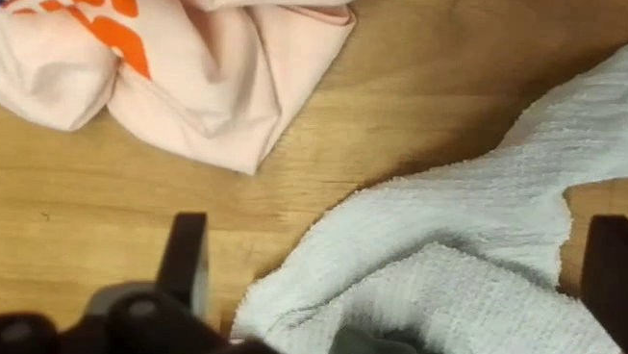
1. please estimate depth for the white cloth near (464, 243)
Give it in millimetres. Tell me briefly.
Estimated at 354 mm.
2. Find the distance between the spot at pixel (41, 137) and the camera. Give it in millimetres. Tell me briefly.
Depth: 377 mm.
3. distance the spot at pixel (339, 350) and the white cloth near (464, 243)
Give it in millimetres. Tell me briefly.
Straight line: 80 mm.
